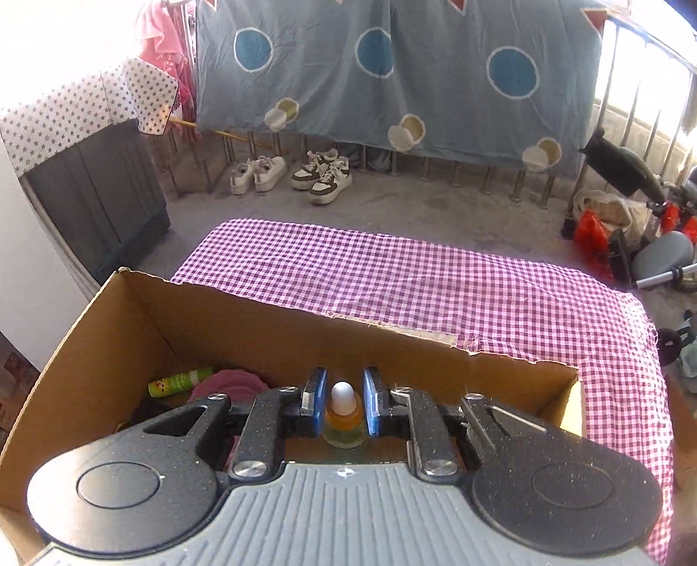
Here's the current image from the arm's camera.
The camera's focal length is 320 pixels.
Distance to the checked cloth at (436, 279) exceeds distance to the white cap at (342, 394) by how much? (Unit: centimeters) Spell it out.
Eighteen centimetres
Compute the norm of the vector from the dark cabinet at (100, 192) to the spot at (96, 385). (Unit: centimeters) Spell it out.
Ninety-one centimetres
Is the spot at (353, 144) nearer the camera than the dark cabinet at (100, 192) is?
No
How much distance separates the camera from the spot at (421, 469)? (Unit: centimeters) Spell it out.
Six centimetres
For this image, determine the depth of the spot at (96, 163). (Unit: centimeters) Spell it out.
Seventy centimetres
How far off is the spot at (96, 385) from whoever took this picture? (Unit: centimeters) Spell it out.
Seventeen centimetres
